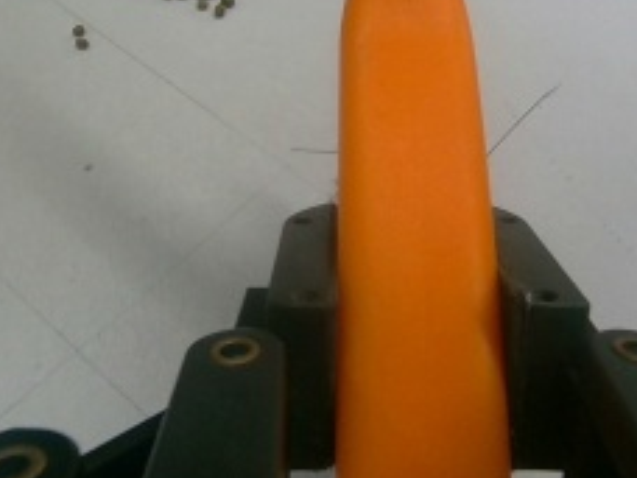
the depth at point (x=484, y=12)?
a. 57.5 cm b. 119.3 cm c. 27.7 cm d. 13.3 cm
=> c
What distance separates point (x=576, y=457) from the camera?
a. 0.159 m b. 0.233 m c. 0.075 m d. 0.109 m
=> c
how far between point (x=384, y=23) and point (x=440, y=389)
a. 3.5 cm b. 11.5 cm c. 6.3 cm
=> c
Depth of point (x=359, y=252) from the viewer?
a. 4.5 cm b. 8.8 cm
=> b
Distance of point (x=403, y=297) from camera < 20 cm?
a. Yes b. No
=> a
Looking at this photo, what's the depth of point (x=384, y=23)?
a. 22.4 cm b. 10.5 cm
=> b
